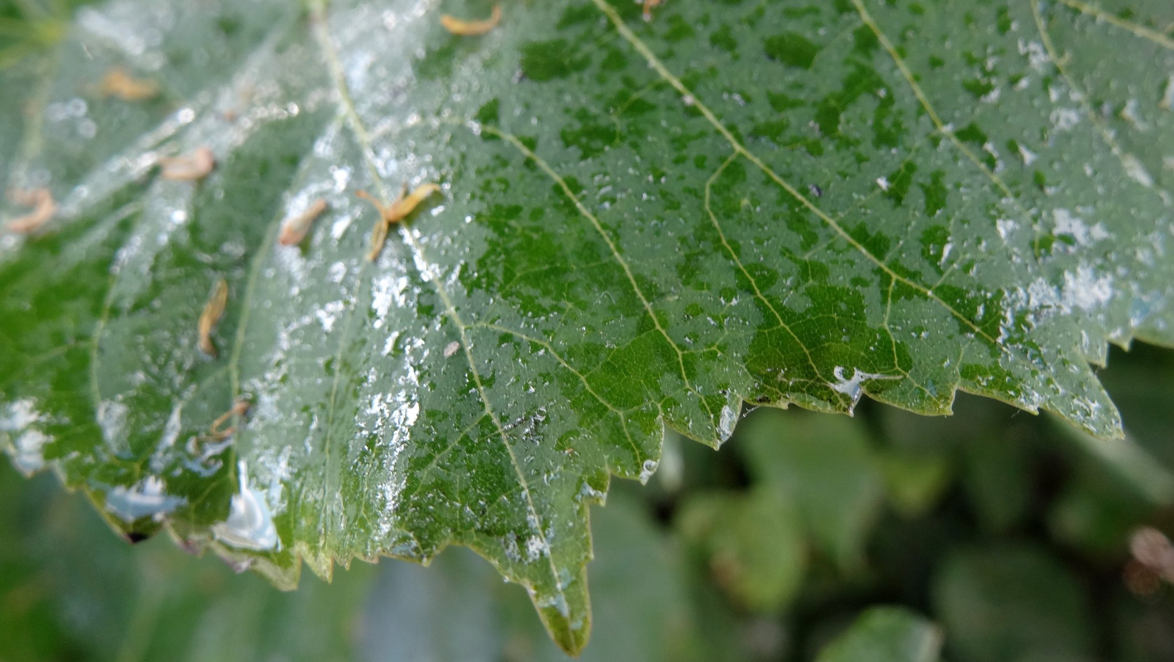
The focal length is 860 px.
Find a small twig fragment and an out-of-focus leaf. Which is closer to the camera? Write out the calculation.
Small twig fragment: pixel (394, 213), depth: about 7.4 cm
Out-of-focus leaf: pixel (818, 475), depth: about 17.7 cm
Depths: 7.4 < 17.7
Closer to the camera: small twig fragment
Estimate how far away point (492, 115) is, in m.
0.075
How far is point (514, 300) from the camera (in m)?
0.068
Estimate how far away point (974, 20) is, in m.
0.070
